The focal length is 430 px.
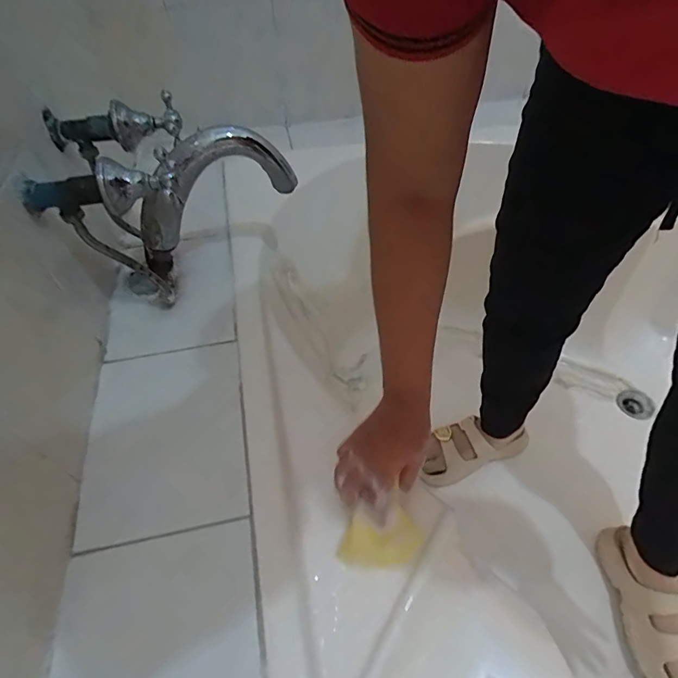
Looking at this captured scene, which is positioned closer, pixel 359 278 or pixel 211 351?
pixel 211 351

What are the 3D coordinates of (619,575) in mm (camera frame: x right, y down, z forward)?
(480, 404, 741)

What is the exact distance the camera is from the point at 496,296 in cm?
62.5

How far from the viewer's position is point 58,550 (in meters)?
0.45

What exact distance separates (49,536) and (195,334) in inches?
11.65

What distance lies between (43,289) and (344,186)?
0.62m

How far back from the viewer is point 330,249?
92.2 cm

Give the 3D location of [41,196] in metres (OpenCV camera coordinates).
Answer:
(-0.342, -0.163, 0.497)

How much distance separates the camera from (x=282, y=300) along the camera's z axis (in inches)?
30.93

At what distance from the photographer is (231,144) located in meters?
0.59

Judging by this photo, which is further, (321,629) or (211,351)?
(211,351)

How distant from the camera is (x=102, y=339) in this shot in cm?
62.9

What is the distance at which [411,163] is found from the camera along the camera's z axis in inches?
14.48

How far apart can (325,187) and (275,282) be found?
273 millimetres

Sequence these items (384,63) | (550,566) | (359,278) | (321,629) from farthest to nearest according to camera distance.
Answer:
1. (359,278)
2. (550,566)
3. (321,629)
4. (384,63)

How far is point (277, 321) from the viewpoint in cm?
75.2

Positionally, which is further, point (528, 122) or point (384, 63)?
point (528, 122)

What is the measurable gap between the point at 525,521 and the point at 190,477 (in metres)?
0.71

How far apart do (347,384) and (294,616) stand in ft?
2.14

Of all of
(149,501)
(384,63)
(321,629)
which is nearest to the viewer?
(384,63)

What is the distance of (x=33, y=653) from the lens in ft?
1.29

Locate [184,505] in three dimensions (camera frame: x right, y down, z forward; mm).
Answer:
(-170, 183, 477)

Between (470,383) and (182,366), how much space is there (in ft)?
2.54
